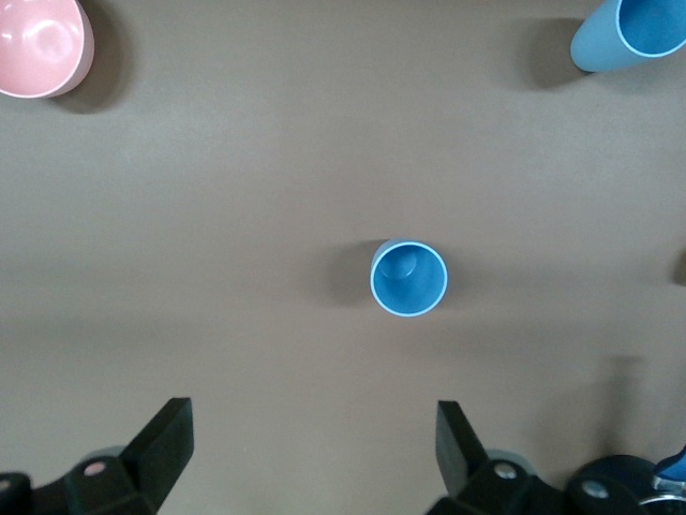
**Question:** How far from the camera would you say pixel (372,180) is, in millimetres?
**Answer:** 508 millimetres

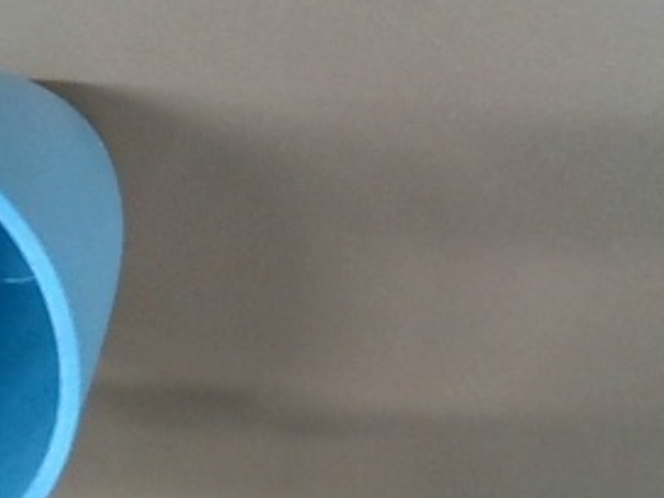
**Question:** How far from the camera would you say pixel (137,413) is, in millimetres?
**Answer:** 252 millimetres

